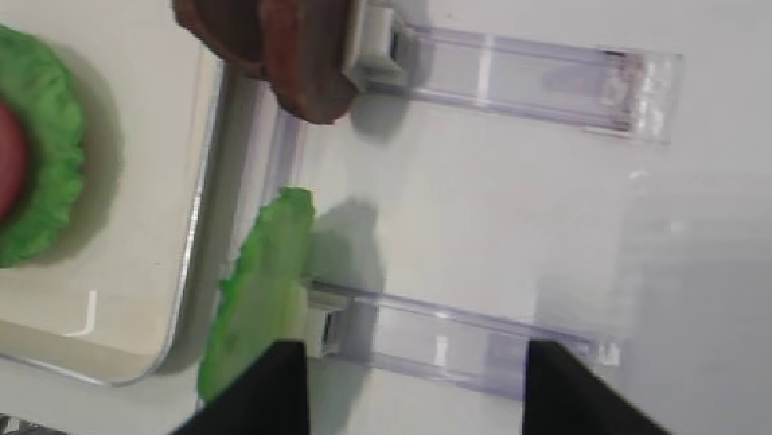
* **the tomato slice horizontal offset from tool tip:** left 187 mm
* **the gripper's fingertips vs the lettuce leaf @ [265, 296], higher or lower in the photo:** lower
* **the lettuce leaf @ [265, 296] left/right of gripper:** left
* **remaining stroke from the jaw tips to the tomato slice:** 196 mm
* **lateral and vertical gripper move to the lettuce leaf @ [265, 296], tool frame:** left 54 mm, down 36 mm
